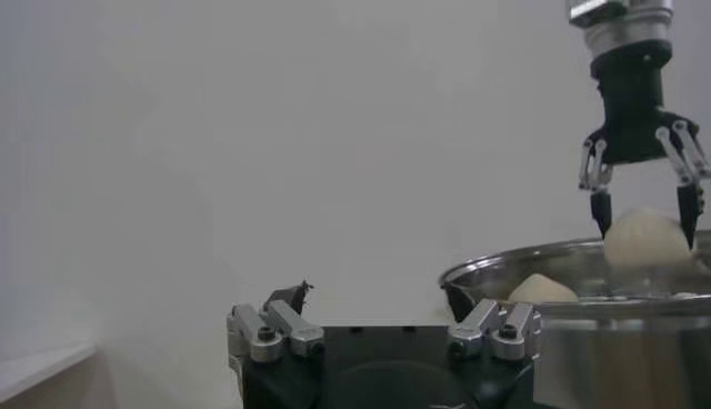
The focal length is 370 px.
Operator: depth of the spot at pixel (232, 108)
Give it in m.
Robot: 0.631 m.
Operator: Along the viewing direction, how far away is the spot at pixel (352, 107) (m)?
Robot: 0.654 m.
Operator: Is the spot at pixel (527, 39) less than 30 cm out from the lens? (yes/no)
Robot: No.
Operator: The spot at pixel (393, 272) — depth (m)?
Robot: 0.661 m.
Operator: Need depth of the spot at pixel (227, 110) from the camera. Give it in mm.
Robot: 630 mm.
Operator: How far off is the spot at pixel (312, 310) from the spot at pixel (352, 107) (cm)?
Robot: 36.7 cm.
